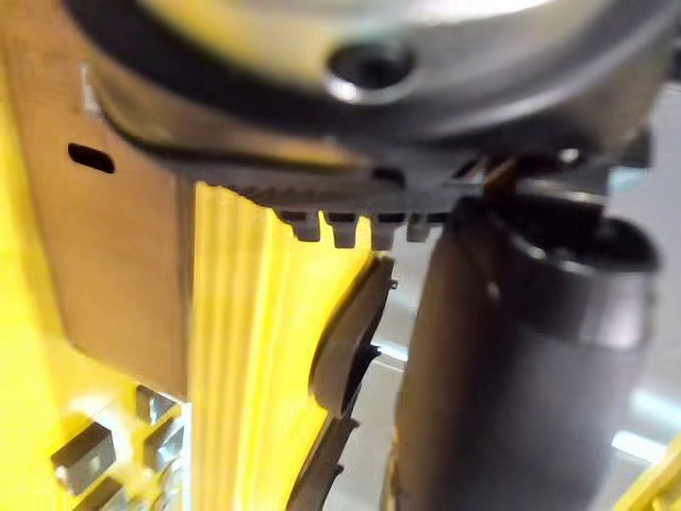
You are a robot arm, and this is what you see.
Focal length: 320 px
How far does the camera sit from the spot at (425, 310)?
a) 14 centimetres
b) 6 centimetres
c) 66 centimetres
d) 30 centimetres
b
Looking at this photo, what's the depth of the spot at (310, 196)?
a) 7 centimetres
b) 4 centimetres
a
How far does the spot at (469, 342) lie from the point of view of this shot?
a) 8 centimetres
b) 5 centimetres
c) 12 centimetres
b
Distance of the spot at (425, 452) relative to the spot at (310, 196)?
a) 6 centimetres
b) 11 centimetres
a
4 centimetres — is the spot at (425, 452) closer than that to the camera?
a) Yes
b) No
b
